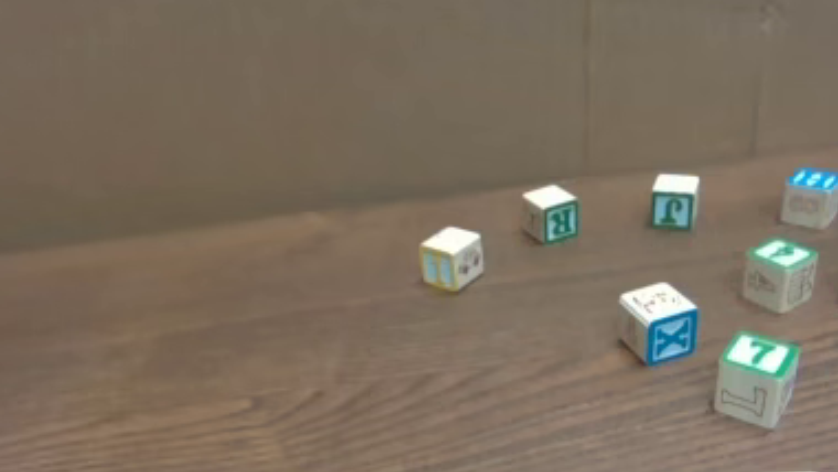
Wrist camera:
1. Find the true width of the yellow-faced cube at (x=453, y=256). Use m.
Roughly 0.039 metres.
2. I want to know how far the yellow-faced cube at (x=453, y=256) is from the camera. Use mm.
Roughly 462 millimetres.
